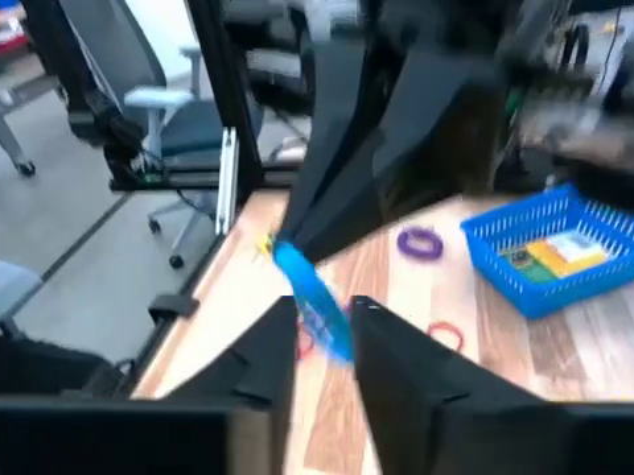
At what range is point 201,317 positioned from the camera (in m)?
0.48

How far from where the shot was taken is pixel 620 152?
13.5cm

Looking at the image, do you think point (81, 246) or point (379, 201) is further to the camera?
point (81, 246)

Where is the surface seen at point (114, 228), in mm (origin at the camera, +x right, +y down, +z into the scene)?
(-1125, -48, 2279)

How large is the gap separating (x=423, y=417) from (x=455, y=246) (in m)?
0.48

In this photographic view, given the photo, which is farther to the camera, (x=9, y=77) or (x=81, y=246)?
(x=9, y=77)

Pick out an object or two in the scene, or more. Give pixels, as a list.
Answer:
- band (315, 310)

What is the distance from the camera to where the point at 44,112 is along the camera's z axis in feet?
13.37

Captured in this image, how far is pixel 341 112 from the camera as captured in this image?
146 millimetres

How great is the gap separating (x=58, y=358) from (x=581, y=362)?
778 millimetres

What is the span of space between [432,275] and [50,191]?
3.03 m

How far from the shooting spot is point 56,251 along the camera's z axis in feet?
7.15

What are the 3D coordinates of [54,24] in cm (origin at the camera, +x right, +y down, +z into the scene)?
(-37.4, -30.4, 57.7)

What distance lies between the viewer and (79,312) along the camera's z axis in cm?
177.2

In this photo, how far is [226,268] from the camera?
54.8 centimetres

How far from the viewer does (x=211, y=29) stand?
1.784 ft

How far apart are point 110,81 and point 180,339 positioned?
4.855ft

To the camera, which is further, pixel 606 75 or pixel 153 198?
pixel 153 198
